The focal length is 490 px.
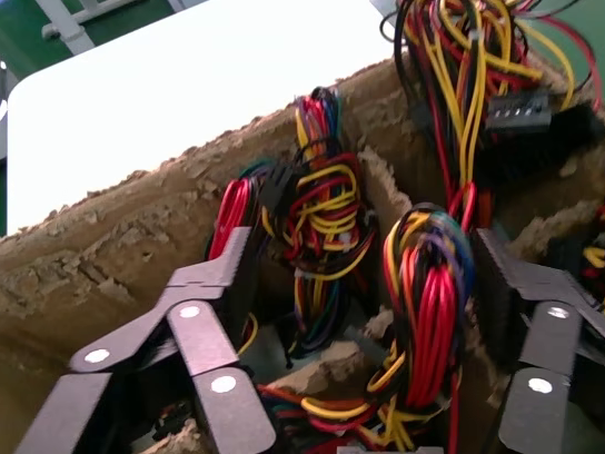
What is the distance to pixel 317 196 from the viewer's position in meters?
0.208

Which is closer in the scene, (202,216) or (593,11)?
(202,216)

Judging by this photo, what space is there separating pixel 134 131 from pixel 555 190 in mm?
598

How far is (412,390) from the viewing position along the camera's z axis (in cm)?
14.6

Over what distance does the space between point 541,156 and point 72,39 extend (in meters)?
1.354

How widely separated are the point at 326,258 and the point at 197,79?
0.564m

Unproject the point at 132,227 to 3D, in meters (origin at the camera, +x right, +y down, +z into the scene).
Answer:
(-0.078, 0.000, 0.228)

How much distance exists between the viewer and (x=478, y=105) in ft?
0.587

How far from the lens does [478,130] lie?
187 millimetres

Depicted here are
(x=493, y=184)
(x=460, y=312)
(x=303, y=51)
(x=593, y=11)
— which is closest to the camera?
(x=460, y=312)

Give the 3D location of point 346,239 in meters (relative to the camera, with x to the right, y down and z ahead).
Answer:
(0.020, 0.006, 0.216)

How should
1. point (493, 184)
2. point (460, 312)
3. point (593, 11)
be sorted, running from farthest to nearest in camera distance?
point (593, 11) > point (493, 184) > point (460, 312)

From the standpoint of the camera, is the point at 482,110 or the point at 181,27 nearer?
the point at 482,110

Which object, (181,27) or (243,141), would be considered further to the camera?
(181,27)

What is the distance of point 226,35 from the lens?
2.486 feet

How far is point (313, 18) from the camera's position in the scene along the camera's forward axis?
0.733m

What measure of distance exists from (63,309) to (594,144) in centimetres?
24.9

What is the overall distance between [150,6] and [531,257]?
2.283 meters

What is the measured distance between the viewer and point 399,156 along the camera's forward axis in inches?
9.44

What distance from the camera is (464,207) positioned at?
0.645 ft

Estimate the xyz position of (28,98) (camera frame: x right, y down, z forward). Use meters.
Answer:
(-0.429, -0.202, 0.783)

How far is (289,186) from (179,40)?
0.680m

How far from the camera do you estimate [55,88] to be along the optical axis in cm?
78.2
